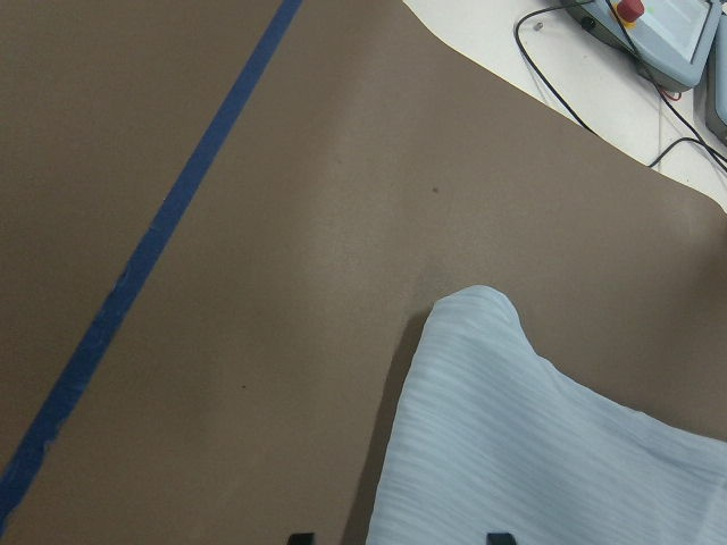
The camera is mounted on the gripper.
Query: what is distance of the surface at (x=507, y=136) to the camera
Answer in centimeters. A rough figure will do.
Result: 35 cm from the camera.
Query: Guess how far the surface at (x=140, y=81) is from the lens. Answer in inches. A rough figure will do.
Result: Maybe 10 in.
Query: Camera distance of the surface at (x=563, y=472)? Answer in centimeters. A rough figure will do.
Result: Roughly 27 cm.
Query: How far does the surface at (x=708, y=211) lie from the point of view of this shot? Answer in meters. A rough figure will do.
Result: Depth: 0.40 m.
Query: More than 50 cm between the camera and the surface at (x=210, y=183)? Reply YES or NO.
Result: NO
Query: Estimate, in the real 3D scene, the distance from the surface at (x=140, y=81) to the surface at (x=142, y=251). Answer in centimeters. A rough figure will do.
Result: roughly 9 cm
